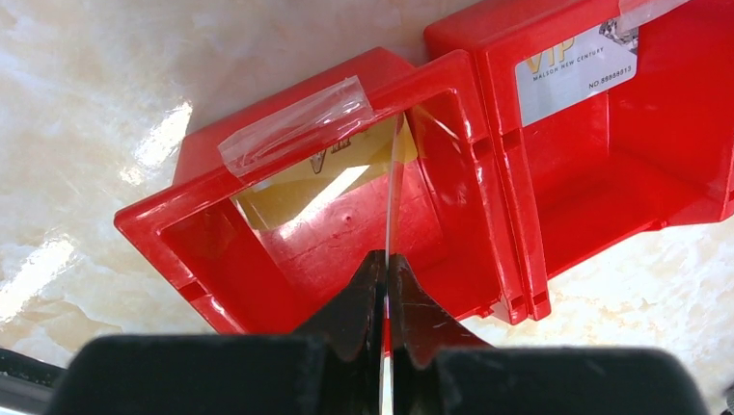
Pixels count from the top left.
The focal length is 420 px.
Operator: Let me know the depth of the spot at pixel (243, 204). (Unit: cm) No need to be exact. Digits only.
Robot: 20
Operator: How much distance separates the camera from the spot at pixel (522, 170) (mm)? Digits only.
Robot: 150
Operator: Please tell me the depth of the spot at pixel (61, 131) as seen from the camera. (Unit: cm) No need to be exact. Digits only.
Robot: 18
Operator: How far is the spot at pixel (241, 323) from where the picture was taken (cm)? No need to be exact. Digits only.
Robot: 16
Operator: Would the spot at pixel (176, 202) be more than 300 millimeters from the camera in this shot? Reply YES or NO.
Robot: NO.
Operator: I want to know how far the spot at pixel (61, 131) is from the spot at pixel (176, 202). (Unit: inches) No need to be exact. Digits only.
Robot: 4
